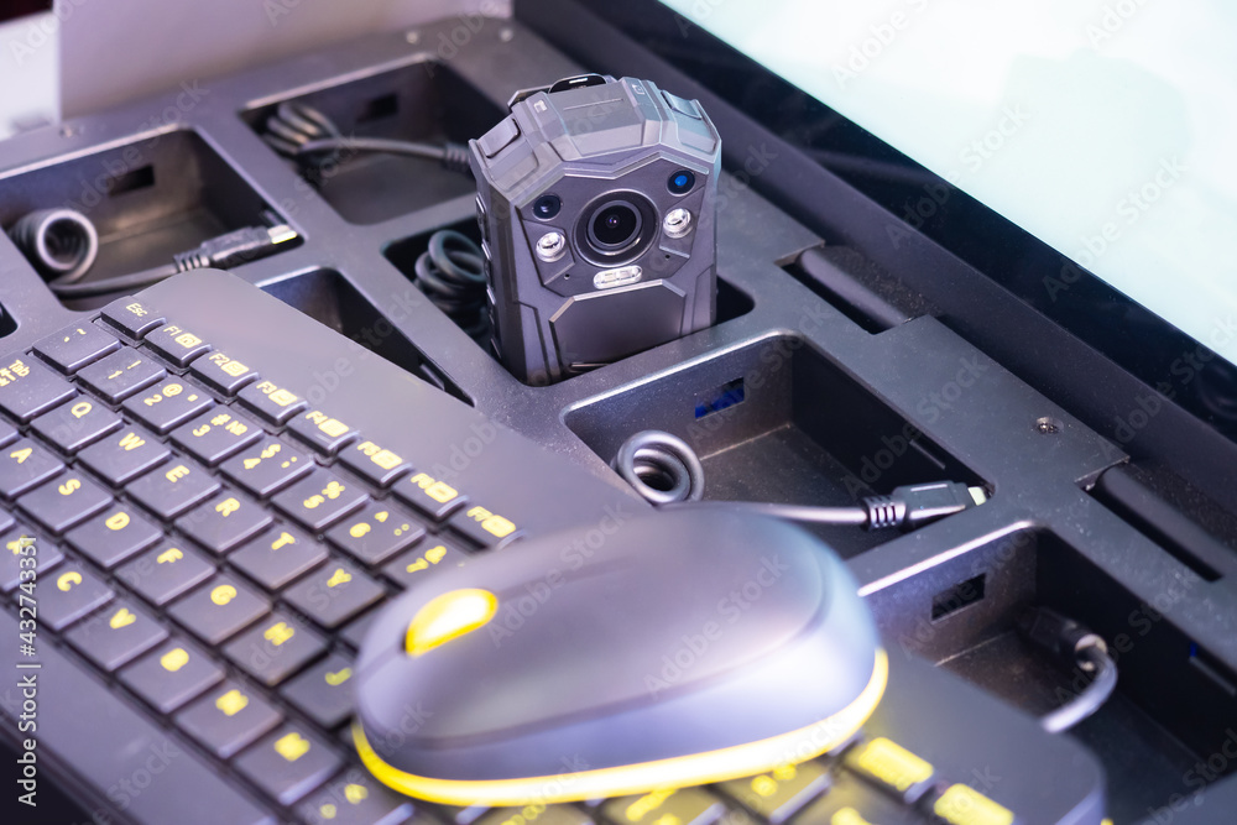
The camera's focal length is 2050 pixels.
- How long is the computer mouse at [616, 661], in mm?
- It measures roughly 97 mm.
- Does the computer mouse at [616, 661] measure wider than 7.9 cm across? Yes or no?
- no
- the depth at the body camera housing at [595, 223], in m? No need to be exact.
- Its depth is about 0.49 m.
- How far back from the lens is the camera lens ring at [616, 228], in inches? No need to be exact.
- It's roughly 19 in from the lens.
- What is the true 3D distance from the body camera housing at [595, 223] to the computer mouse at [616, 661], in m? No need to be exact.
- Close to 0.15 m.
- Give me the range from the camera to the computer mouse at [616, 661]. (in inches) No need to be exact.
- Depth: 15 in.
